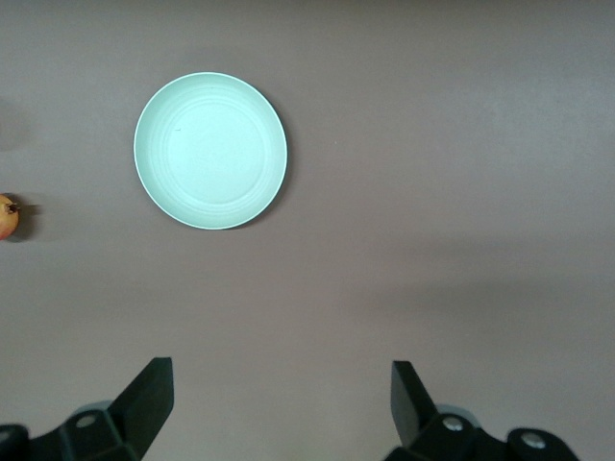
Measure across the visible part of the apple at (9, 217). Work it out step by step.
Actual span ≈ 5.6 cm
Opposite edges: (9, 199), (9, 235)
Span in pixels = 235 - 199 = 36 px
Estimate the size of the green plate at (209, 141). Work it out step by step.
Actual span ≈ 22.9 cm
Opposite edges: (154, 95), (266, 207)
Span in pixels = √((266 - 154)² + (207 - 95)²) = 158 px
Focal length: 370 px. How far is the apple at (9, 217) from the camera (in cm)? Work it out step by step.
Distance from the camera = focal length × actual span / span in pixels = 370 × 5.6 / 36 = 57.6 cm
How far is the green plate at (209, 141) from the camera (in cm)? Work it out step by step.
Distance from the camera = focal length × actual span / span in pixels = 370 × 22.9 / 158 = 53.6 cm
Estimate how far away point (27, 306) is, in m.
0.622
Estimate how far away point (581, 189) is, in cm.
56.3
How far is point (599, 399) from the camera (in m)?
0.616
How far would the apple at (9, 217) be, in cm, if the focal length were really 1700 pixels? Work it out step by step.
Distance from the camera = focal length × actual span / span in pixels = 1700 × 5.6 / 36 = 264.4 cm
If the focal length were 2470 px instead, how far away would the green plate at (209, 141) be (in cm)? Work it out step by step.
Distance from the camera = focal length × actual span / span in pixels = 2470 × 22.9 / 158 = 358.0 cm
